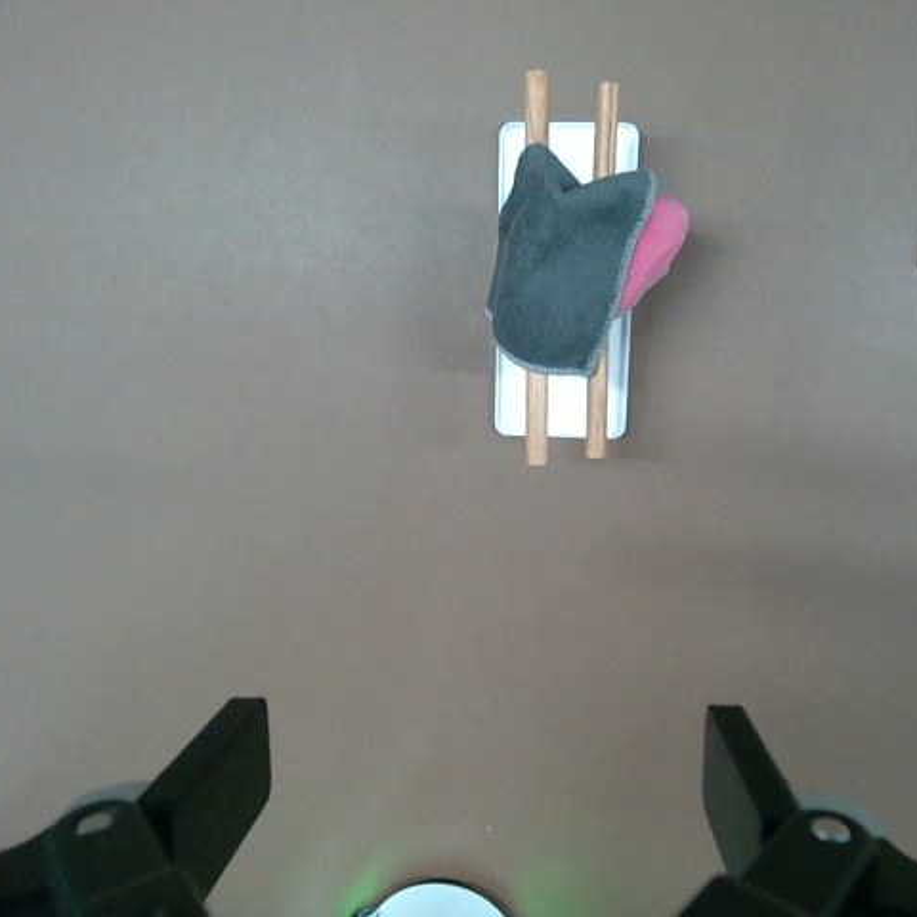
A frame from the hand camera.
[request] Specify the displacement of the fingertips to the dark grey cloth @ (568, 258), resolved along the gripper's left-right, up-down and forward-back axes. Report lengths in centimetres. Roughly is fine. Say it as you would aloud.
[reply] Right by three centimetres; up by sixteen centimetres; forward by thirty centimetres.
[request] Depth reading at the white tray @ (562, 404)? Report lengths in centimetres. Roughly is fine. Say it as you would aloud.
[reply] Fifty-eight centimetres.
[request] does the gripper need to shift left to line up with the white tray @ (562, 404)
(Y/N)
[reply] N.
